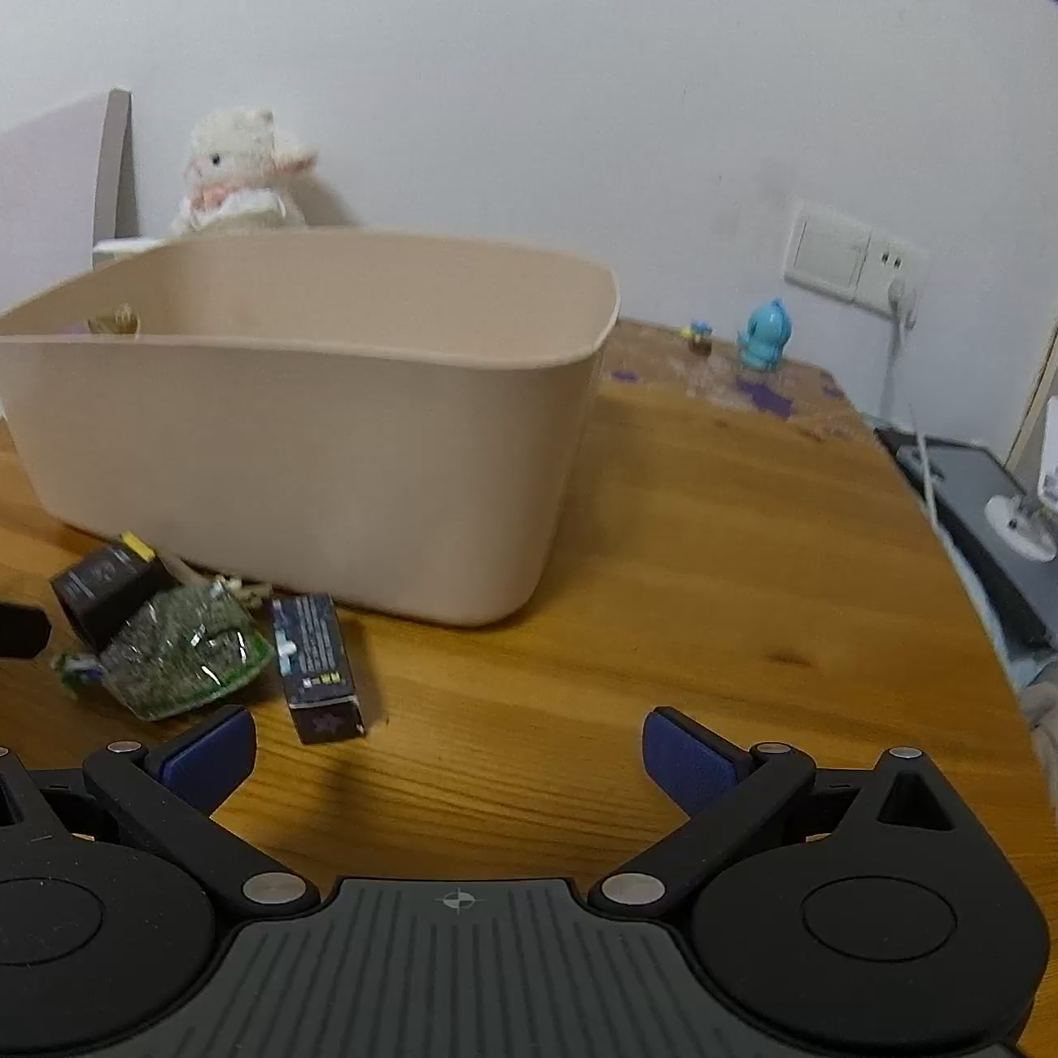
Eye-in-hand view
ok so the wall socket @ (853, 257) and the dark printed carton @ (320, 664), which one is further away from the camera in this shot wall socket
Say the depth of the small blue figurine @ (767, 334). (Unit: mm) 510
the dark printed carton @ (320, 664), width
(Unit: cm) 2.5
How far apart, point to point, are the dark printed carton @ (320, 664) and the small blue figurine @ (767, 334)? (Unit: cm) 53.7
